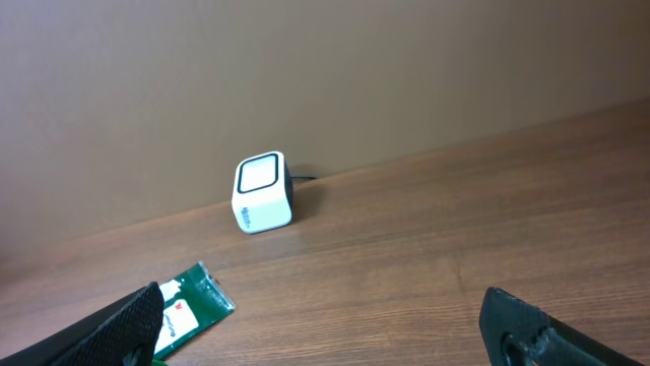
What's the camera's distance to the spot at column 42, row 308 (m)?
The camera is 0.524 meters from the spot at column 42, row 308.

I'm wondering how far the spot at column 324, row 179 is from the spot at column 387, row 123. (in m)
Somewhere around 0.156 meters.

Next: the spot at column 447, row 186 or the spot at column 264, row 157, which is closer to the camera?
It's the spot at column 447, row 186.

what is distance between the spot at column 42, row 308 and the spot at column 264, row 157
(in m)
My estimate is 0.430 meters.

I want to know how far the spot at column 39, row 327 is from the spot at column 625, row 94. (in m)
0.974 meters or so.

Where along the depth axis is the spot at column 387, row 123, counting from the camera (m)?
It's about 0.583 meters away.

